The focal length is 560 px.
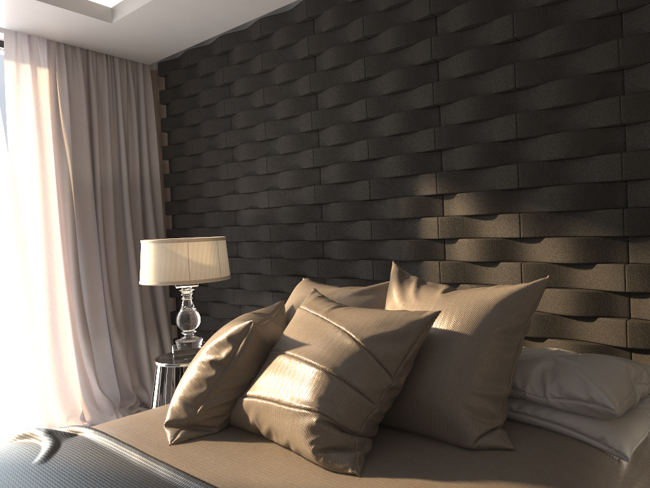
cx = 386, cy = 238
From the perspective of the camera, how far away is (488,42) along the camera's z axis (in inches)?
91.5

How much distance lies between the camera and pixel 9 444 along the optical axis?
6.01 ft

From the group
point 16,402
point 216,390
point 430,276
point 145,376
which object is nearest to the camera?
point 216,390

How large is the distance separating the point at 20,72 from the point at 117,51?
0.63 m

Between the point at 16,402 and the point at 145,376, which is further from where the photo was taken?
the point at 145,376

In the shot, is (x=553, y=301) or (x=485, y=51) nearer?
(x=553, y=301)

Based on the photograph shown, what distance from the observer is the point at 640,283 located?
1960mm

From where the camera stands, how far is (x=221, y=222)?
361cm

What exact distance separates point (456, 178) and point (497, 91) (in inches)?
15.9

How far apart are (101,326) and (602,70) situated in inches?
131

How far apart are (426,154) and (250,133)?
1353 mm

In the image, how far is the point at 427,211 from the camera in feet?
8.42

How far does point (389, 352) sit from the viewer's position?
1617 millimetres

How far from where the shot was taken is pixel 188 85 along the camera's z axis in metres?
3.77

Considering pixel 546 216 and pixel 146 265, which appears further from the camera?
pixel 146 265

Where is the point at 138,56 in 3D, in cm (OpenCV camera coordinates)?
(-173, -126, 389)

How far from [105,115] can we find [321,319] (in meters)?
2.87

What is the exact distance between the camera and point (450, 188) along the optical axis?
96.8 inches

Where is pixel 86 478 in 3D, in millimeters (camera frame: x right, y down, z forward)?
(-792, 632, 1473)

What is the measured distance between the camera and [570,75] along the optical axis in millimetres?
2118

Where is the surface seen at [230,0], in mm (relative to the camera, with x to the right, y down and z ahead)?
(-832, -1273, 2989)

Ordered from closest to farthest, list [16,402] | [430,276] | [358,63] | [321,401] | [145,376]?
[321,401], [430,276], [358,63], [16,402], [145,376]

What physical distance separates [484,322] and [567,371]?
0.32 metres
